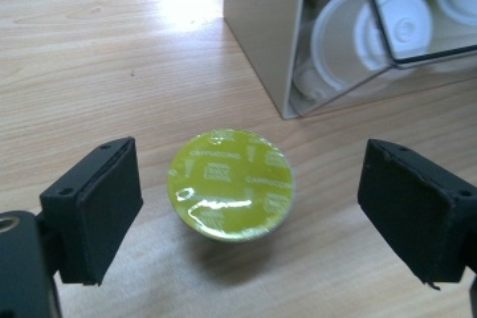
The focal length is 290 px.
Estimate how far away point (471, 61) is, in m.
0.17
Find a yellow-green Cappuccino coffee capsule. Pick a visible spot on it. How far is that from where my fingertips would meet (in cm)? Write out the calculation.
Where the fingertips would meet: at (257, 164), depth ≈ 11.2 cm
Yellow-green Cappuccino coffee capsule: at (231, 182), depth ≈ 12.0 cm
Ahead = object depth - fingertip depth = 12.0 - 11.2 = 0.8 cm
Right of the fingertips ≈ -1.0 cm
Down from the fingertips ≈ 0.8 cm
Total distance = √(ahead² + right² + down²) = √(0.8² + (-1.0)² + 0.8²) = 1.5 cm
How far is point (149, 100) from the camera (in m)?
0.19
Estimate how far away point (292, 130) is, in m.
0.18
